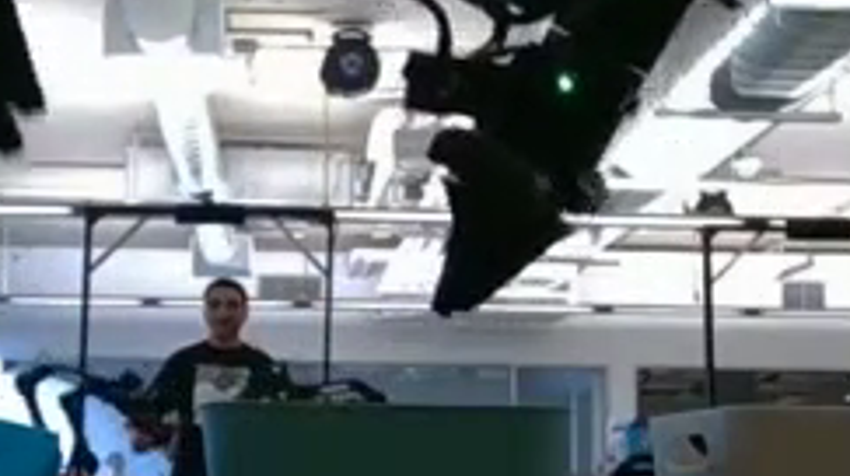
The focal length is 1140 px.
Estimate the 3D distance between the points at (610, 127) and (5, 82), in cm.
31.4
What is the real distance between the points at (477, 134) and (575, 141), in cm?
7.5
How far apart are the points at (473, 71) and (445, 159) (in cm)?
7.9
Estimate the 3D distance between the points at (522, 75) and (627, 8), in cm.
6.0
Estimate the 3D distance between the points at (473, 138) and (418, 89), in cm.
7.3
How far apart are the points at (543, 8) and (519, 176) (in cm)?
14.8
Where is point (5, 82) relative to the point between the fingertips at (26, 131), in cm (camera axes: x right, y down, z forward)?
-0.3, -1.4, -2.3
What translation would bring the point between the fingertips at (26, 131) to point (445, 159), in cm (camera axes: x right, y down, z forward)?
18.4, -0.3, 7.4
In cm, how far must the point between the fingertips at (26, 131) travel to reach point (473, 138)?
20.8
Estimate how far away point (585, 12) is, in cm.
57.1
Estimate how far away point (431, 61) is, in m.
0.592
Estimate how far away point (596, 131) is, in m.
0.587
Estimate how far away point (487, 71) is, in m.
0.600
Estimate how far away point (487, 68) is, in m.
0.600
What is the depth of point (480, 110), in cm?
60.6
